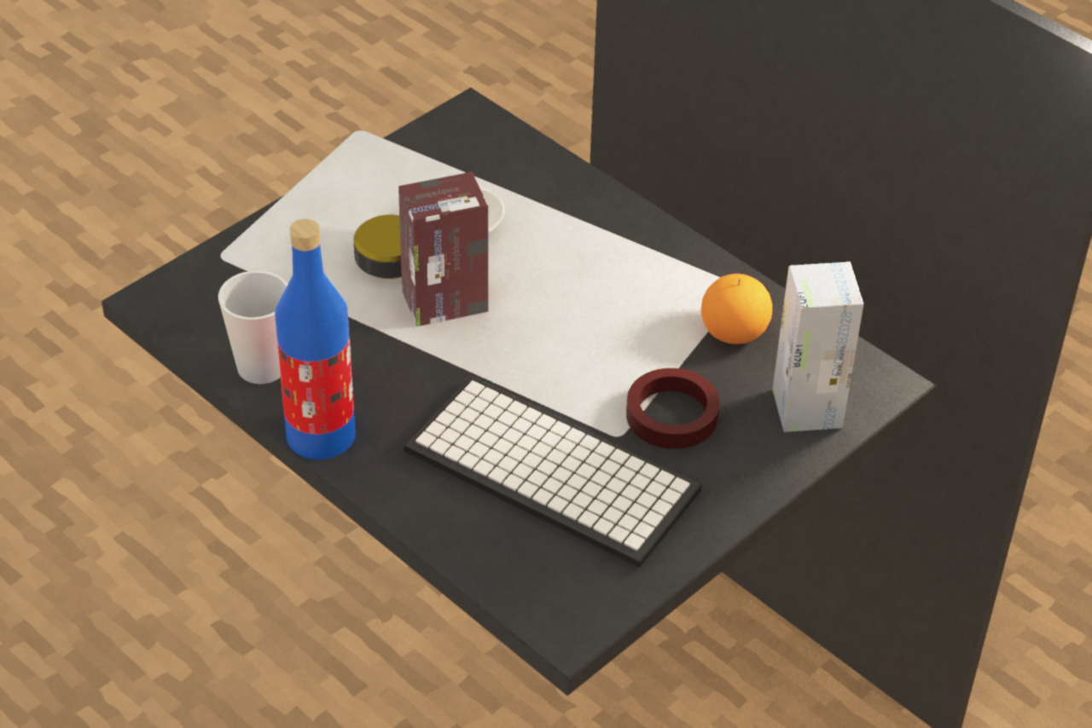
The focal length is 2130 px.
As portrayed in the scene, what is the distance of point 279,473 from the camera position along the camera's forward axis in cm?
357.5

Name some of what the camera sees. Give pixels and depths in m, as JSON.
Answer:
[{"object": "keyboard", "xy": [554, 470], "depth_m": 2.309}]

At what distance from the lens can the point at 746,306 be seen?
95.38 inches

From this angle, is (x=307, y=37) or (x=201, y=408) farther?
(x=307, y=37)

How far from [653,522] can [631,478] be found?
69mm

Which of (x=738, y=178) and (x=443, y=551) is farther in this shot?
(x=738, y=178)

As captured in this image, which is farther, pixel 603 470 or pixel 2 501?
pixel 2 501

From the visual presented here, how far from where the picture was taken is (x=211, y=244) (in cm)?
258.2

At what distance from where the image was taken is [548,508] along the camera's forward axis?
227.1 centimetres

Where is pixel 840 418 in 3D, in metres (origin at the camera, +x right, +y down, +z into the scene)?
(0.328, 0.061, 2.372)

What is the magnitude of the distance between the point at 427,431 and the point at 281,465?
1285 mm

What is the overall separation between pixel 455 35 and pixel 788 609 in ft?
5.409

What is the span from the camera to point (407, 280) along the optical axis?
2480 mm

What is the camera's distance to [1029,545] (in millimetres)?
3495

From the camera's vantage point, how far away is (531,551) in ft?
7.371

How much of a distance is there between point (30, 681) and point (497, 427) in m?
1.241

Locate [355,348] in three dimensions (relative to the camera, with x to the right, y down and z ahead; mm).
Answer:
(-220, -18, 2459)

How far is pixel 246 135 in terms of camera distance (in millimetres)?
4214
